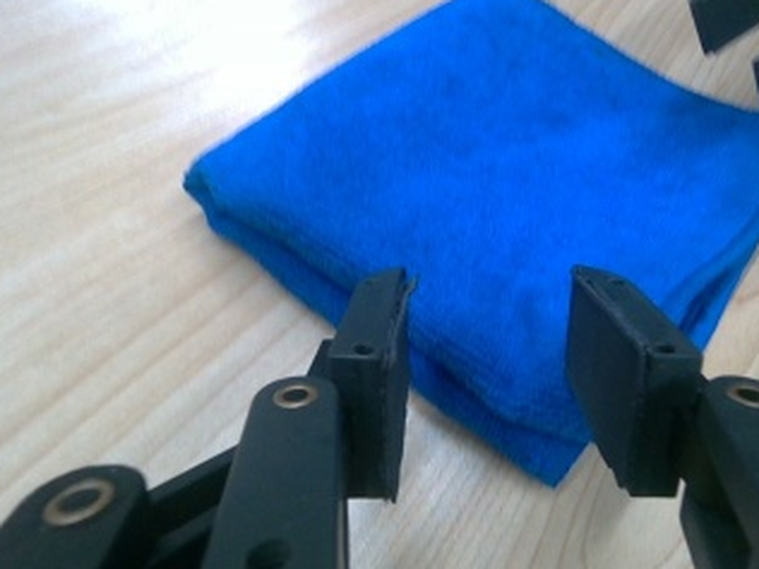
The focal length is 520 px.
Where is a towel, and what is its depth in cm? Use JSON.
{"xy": [488, 157], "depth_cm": 16.7}
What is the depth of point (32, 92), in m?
0.20
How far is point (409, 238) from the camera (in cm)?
14.3
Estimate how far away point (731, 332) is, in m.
0.16
